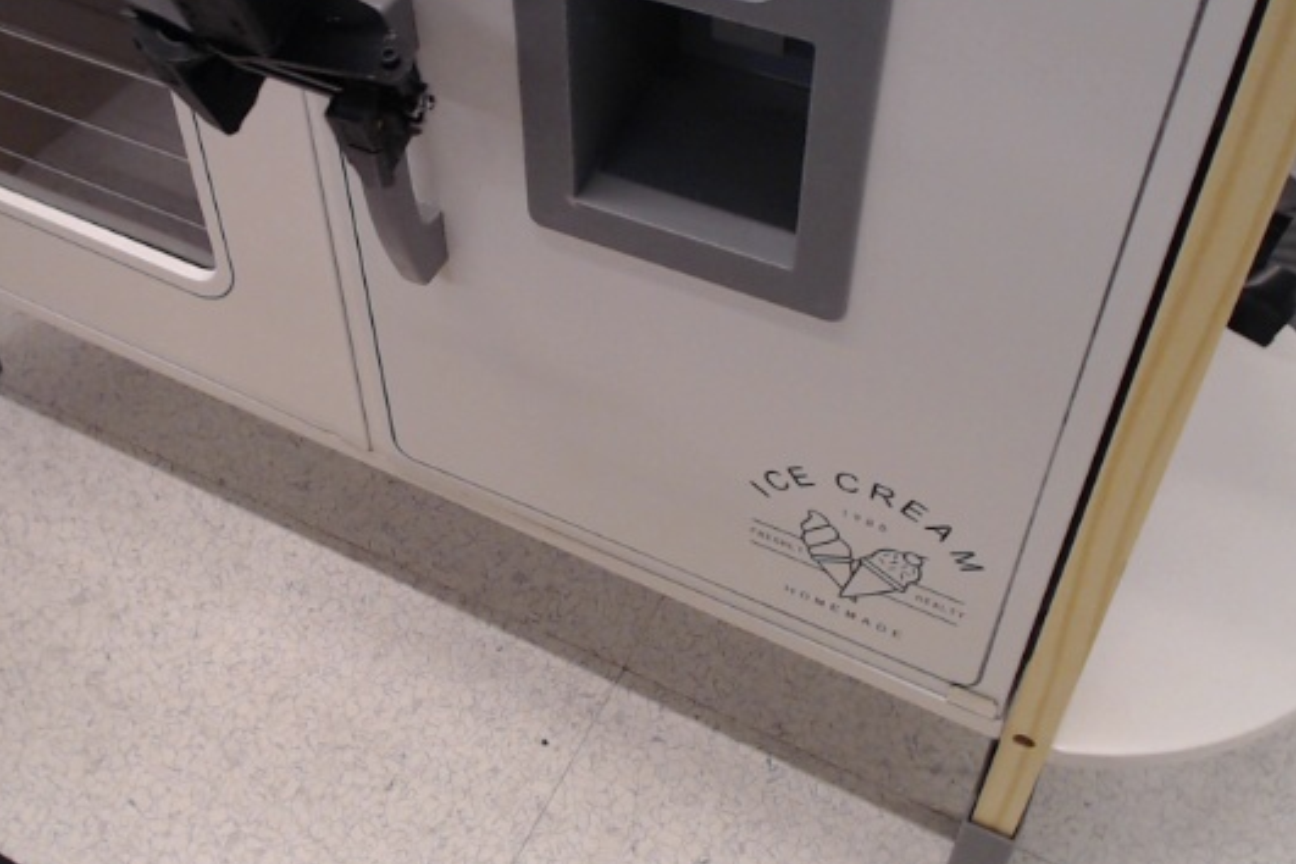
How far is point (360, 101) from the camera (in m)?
0.417
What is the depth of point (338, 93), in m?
0.424
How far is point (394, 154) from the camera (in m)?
0.463
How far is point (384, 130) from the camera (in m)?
0.429
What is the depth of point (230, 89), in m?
0.471
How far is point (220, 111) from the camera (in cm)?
47.0
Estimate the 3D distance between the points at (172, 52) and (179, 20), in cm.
2.0
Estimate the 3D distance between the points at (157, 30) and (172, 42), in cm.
0.5
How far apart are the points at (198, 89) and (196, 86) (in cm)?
0.2
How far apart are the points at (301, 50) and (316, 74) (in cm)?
1.8
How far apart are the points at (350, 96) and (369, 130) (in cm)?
1.1
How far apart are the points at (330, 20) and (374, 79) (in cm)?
2.3
